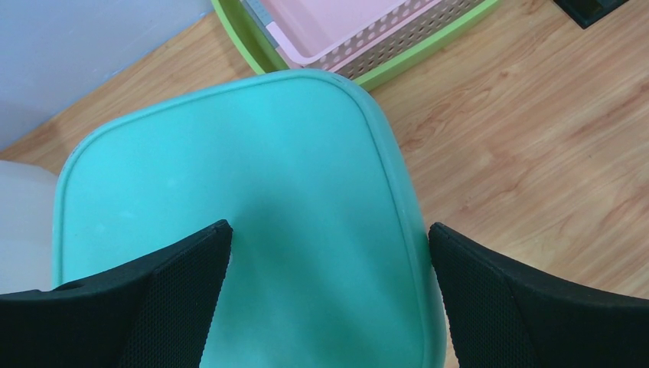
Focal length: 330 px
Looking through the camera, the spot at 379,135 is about 14 cm away.
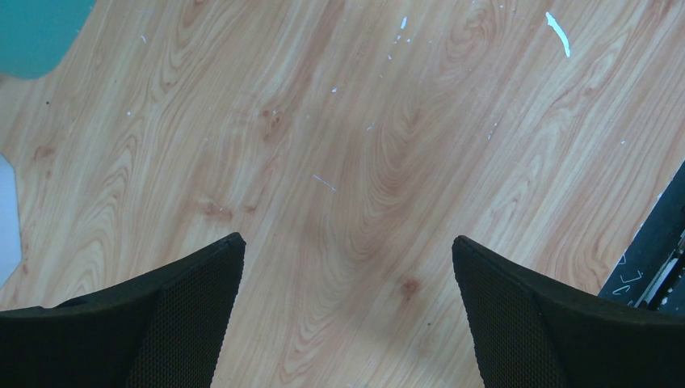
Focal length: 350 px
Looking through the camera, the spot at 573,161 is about 24 cm away.
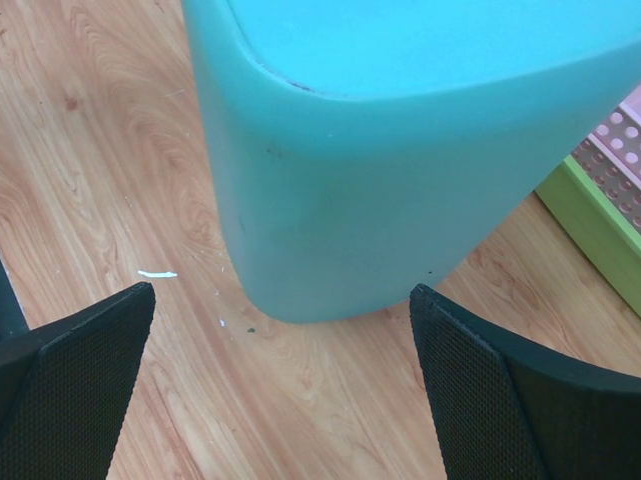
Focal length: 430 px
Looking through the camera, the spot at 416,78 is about 14 cm away.
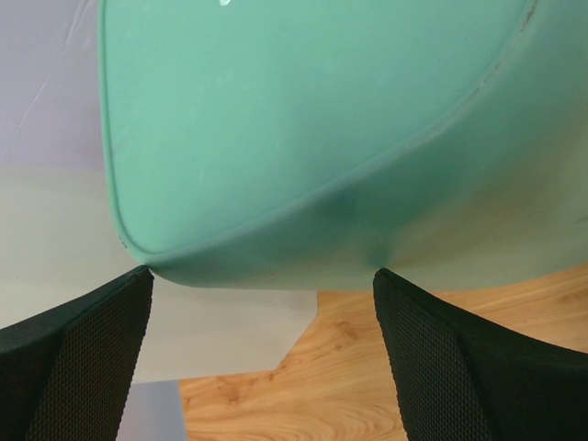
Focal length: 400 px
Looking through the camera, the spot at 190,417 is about 51 cm away.
